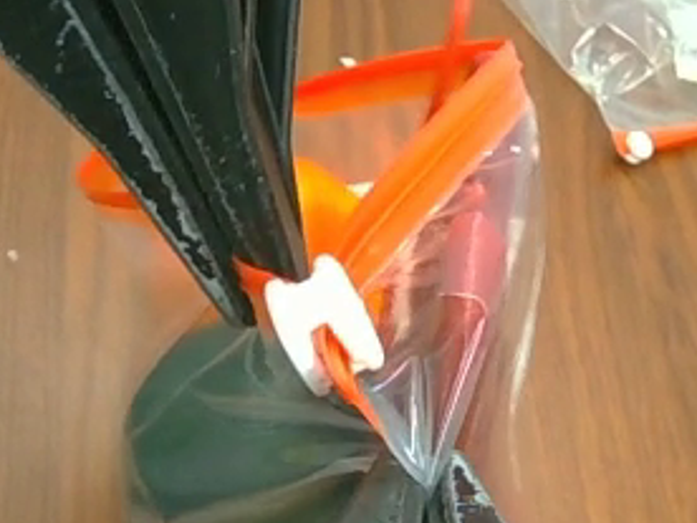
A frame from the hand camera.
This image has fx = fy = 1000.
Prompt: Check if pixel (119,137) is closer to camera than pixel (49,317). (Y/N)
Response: Y

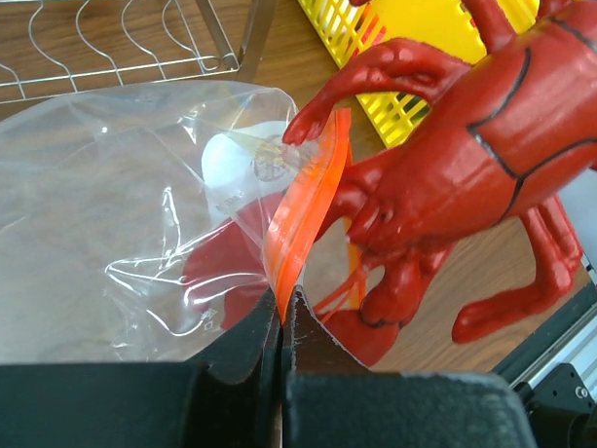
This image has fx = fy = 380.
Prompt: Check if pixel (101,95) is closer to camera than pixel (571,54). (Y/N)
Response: N

